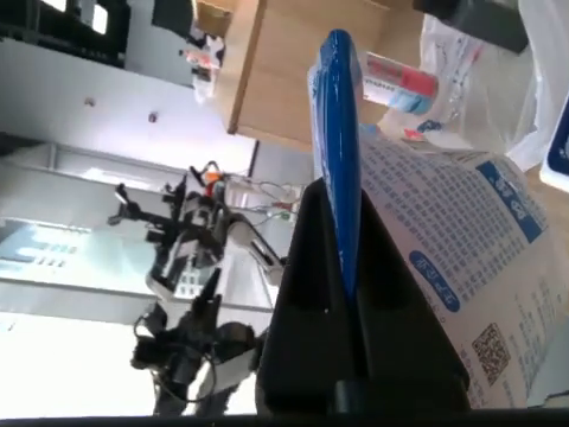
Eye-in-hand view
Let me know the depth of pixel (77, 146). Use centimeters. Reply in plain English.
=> The estimated depth of pixel (77, 146) from the camera is 468.0 cm.
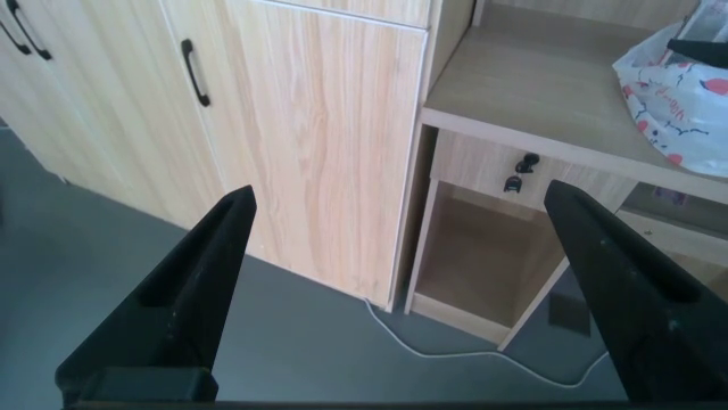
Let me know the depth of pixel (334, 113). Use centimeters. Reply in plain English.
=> The estimated depth of pixel (334, 113) from the camera is 64.1 cm.
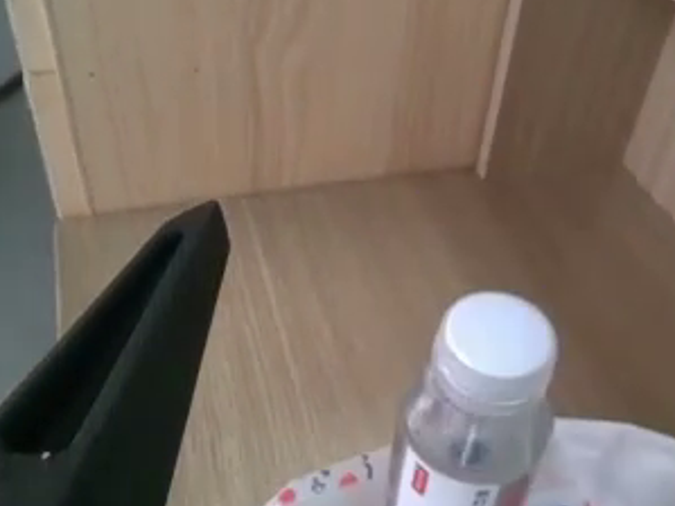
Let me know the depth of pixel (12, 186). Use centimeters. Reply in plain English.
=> The estimated depth of pixel (12, 186) from the camera is 178.7 cm.
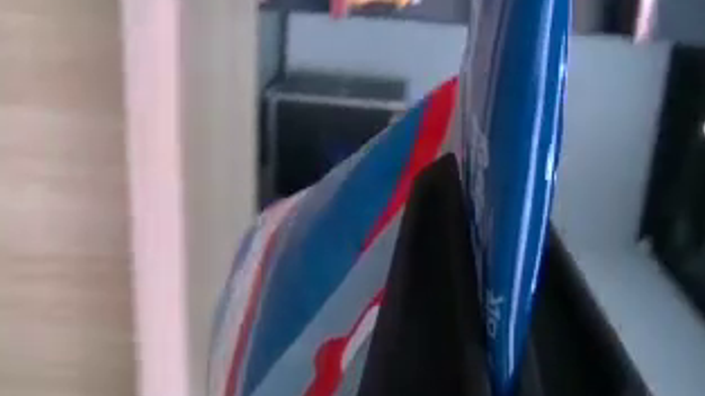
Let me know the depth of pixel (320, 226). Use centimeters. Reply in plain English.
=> The estimated depth of pixel (320, 226) from the camera is 14.8 cm.
